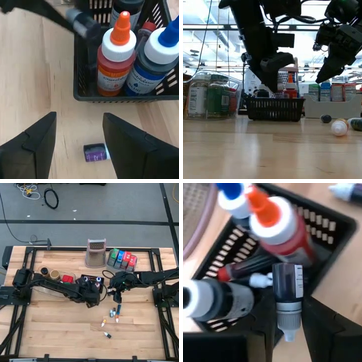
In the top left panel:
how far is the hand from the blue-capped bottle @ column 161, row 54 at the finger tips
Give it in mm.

81 millimeters away.

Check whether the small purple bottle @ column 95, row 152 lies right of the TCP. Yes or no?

yes

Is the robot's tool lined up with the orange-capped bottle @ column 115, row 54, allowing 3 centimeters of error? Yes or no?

no

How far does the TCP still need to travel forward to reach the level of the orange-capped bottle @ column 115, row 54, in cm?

Roughly 3.9 centimeters.

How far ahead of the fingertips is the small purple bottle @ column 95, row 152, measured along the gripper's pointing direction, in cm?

Still 4.9 centimeters.

